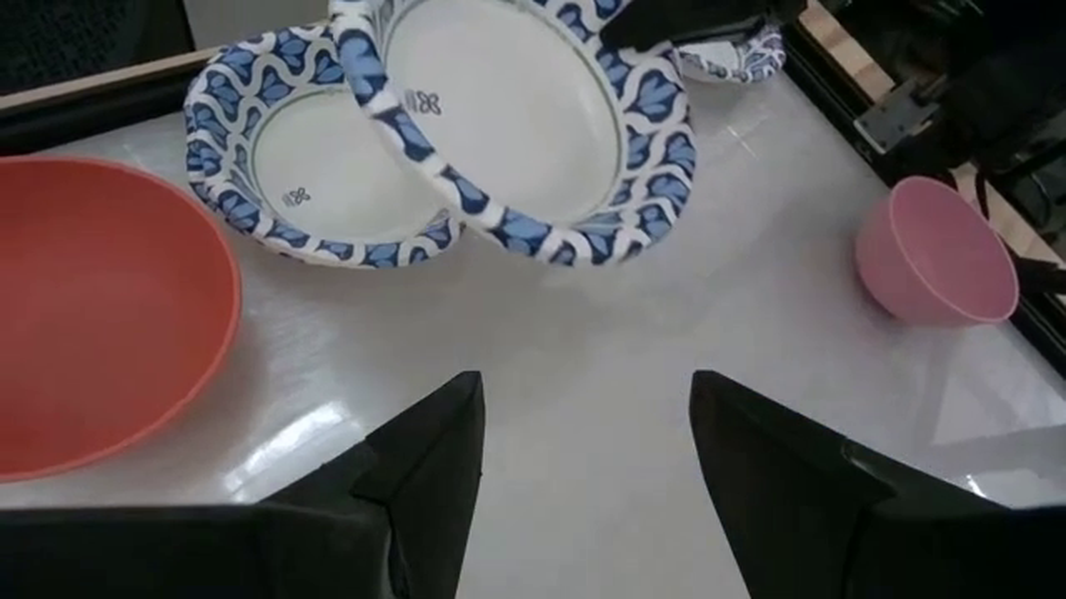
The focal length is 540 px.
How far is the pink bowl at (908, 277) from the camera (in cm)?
46.7
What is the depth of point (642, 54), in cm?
28.1
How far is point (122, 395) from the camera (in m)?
0.27
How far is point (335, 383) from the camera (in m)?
0.32
